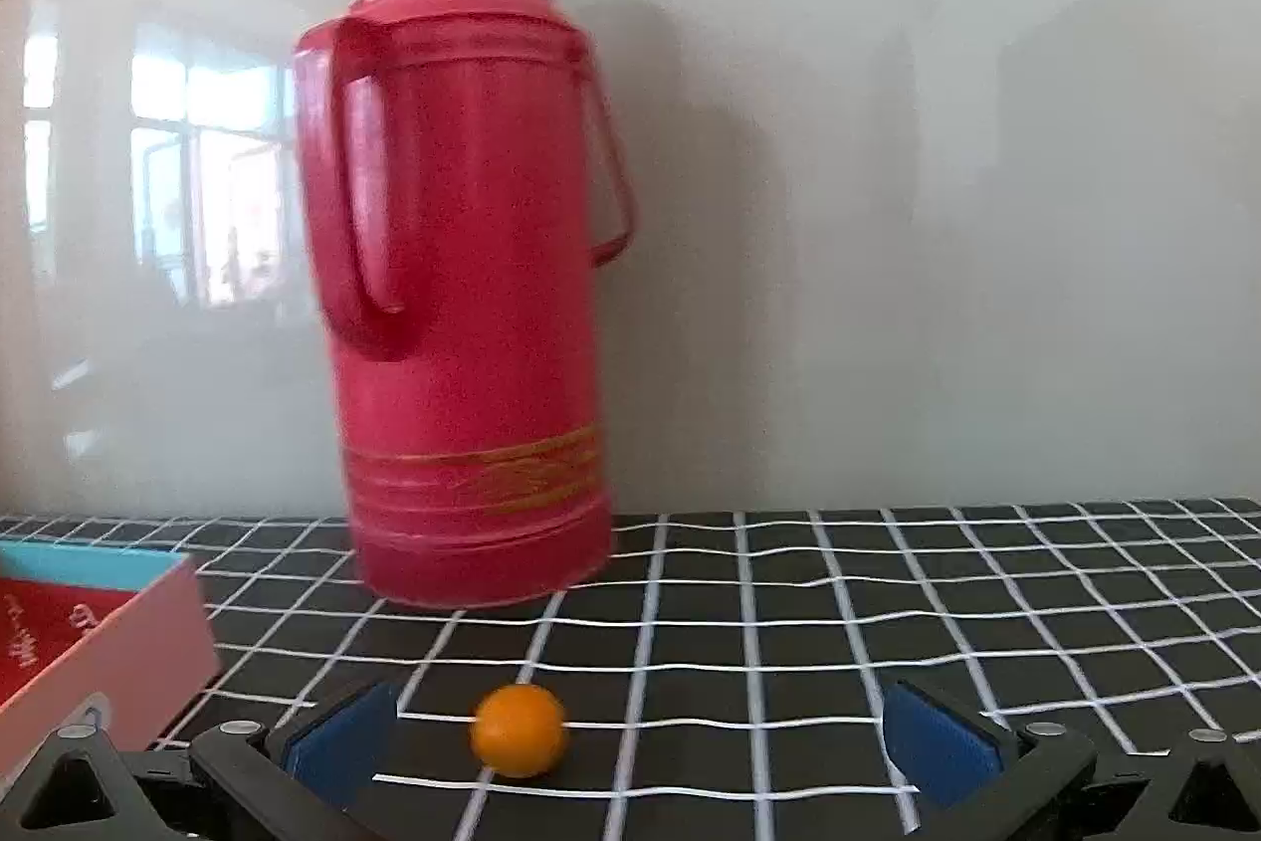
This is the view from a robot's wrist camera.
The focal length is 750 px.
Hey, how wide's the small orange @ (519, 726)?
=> 31 mm
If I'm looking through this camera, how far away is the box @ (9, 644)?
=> 302 mm
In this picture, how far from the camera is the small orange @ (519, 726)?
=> 232 mm
